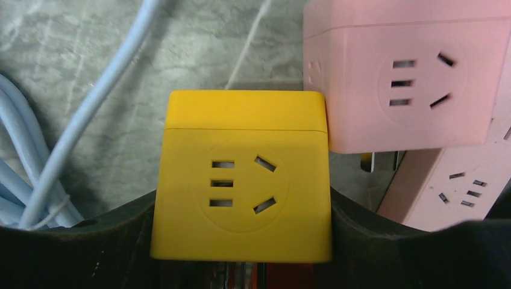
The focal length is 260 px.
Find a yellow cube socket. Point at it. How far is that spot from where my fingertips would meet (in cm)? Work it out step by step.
Where the fingertips would meet: at (250, 176), depth ≈ 14.9 cm
Yellow cube socket: at (241, 209), depth ≈ 8.9 cm
Ahead = object depth - fingertip depth = 8.9 - 14.9 = -6.0 cm
Right of the fingertips ≈ 0.0 cm
Down from the fingertips ≈ 0.4 cm
Straight-line distance = √(ahead² + right² + down²) = √((-6.0)² + 0.0² + 0.4²) = 6.0 cm
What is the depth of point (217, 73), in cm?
14.1
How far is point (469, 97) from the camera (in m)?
0.09
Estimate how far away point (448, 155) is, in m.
0.13
